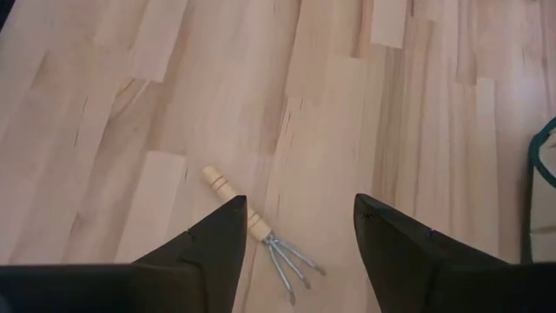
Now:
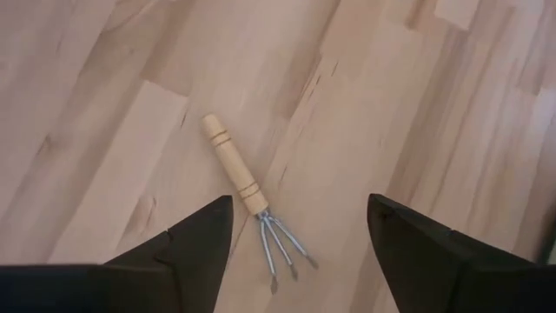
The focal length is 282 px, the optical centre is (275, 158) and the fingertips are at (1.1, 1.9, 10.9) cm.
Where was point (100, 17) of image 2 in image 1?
[105, 109]
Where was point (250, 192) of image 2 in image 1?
[253, 222]
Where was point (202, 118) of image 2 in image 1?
[201, 170]
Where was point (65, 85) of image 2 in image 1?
[85, 170]
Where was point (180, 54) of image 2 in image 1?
[173, 123]
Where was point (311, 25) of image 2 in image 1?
[274, 74]
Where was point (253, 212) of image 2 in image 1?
[259, 239]
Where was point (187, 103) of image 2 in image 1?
[185, 160]
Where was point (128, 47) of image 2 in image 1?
[131, 127]
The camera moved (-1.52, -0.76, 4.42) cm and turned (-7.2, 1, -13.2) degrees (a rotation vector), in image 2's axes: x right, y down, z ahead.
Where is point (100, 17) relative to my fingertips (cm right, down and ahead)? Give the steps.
Match in image 1: (105, 109)
Lens distortion: small, but the point shifts too little to triangulate reliably
Estimated depth: about 24.7 cm
Right of the camera: about -15.5 cm
Down from the camera: about -12.5 cm
From the fingertips = (right, down, depth) - fingertips = (-15.5, -12.5, 24.7) - (1.1, 1.9, 10.9) = (-16.6, -14.4, 13.8) cm
Would the fingertips close on that exact spot? no
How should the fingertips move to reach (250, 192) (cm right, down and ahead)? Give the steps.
Match in image 1: (253, 222)
Lens distortion: small
With the camera's turn undone = (253, 222) rotated by (7.2, -1, 13.2) degrees = (239, 179)
Shift in y = 179 - 192 = -13 px
Pixels from centre = 179 - 158 = 21 px
Depth = (focal length * move down - pixels from centre * move ahead) / shift = (282 * (-0.76) - 21 * 4.42) / (-13) = (-214.32 - 92.82) / (-13) = -307.14 / (-13) = 23.6 cm
Right of the camera = (x - centre x) * depth / focal length = (250 - 275) * 23.6 / 282 = -2.1 cm
Down from the camera = (y - centre y) * depth / focal length = (192 - 158) * 23.6 / 282 = 2.8 cm
From the fingertips = (right, down, depth) - fingertips = (-2.1, 2.8, 23.6) - (1.1, 1.9, 10.9) = (-3.2, 0.9, 12.7) cm
Would the fingertips close on that exact spot? no
